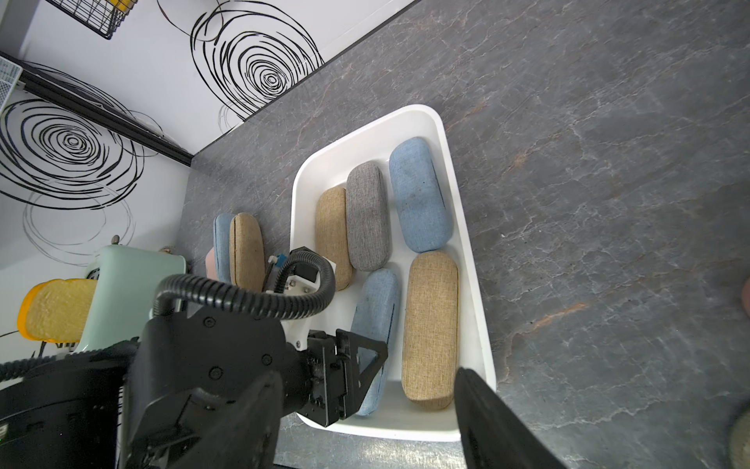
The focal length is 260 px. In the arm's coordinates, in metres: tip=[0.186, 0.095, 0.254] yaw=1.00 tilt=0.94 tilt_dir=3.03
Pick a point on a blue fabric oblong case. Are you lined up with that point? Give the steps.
Blue fabric oblong case: pixel (425, 220)
Where the gripper would land if lowered straight down: (484, 351)
Gap right in the image ≈ -0.044 m
Gap up in the image ≈ 0.143 m
Image right, in the arm's axes = (cos(yaw), sin(yaw)) = (cos(1.00), sin(1.00)) = (0.540, 0.841)
Image up, in the arm's axes = (-sin(yaw), cos(yaw)) = (-0.841, 0.540)
Move = gap right × image right + gap up × image up = -0.044 × (0.540, 0.841) + 0.143 × (-0.841, 0.540) = (-0.144, 0.040) m
Target = tip + move = (0.186, 0.095) + (-0.144, 0.040) = (0.042, 0.135) m
Length of the move = √((-0.144)² + 0.040²) = 0.149 m
Lined up (within 0.02 m)? 0.149 ≥ 0.02, so no
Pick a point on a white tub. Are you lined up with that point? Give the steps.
White tub: pixel (399, 421)
Where the gripper would land if lowered straight down: (484, 351)
Gap right in the image ≈ -0.081 m
Gap up in the image ≈ -0.061 m
Image right, in the arm's axes = (cos(yaw), sin(yaw)) = (cos(1.00), sin(1.00)) = (0.540, 0.841)
Image up, in the arm's axes = (-sin(yaw), cos(yaw)) = (-0.841, 0.540)
Move = gap right × image right + gap up × image up = -0.081 × (0.540, 0.841) + (-0.061) × (-0.841, 0.540) = (0.008, -0.101) m
Target = tip + move = (0.186, 0.095) + (0.008, -0.101) = (0.194, -0.006) m
Length of the move = √(0.008² + (-0.101)²) = 0.101 m
Lined up (within 0.02 m)? 0.101 ≥ 0.02, so no
